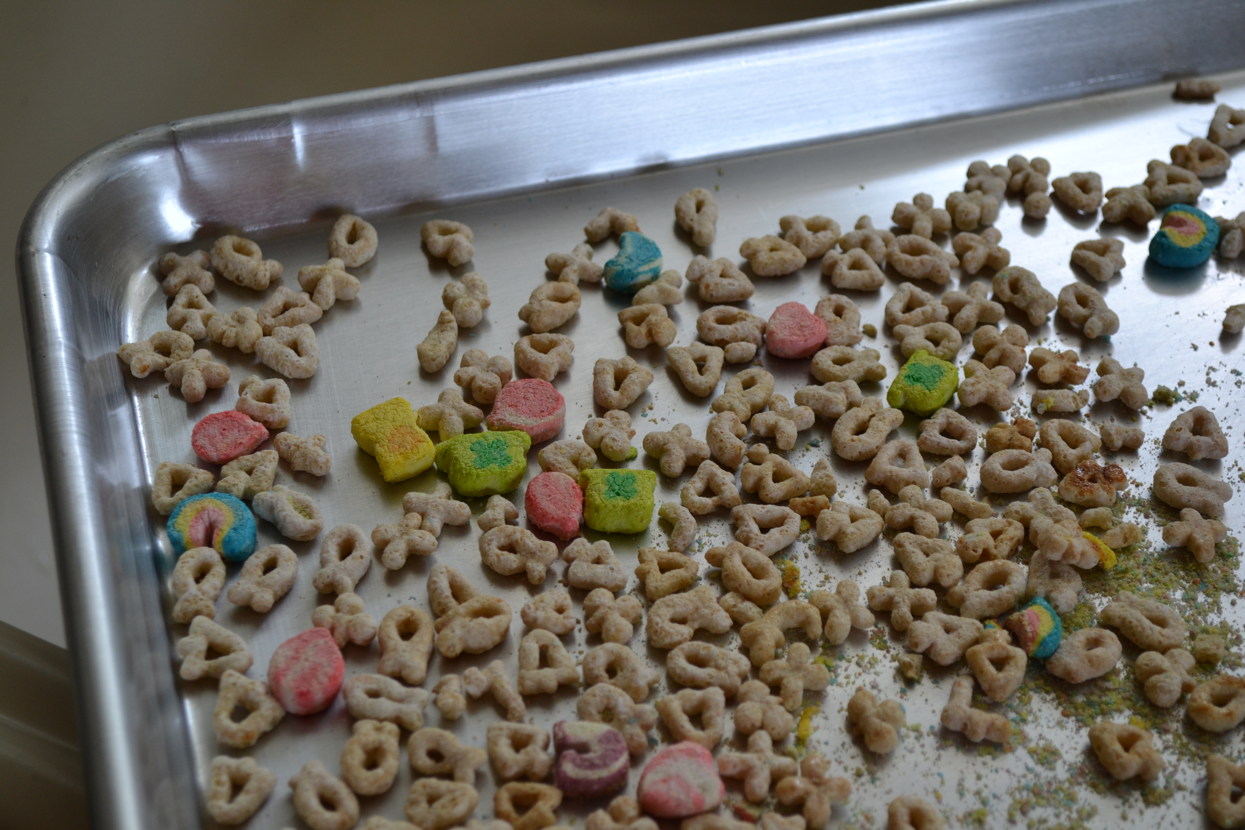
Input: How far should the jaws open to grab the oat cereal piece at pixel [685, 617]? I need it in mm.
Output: 8
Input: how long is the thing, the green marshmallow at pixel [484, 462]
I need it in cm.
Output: 1.7
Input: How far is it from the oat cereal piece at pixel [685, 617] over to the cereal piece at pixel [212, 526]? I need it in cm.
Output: 8.8
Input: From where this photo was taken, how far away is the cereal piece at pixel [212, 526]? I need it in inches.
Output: 11.7
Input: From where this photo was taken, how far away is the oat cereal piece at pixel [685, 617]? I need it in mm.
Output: 290
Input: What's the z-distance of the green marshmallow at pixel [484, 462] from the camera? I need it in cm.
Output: 30.8
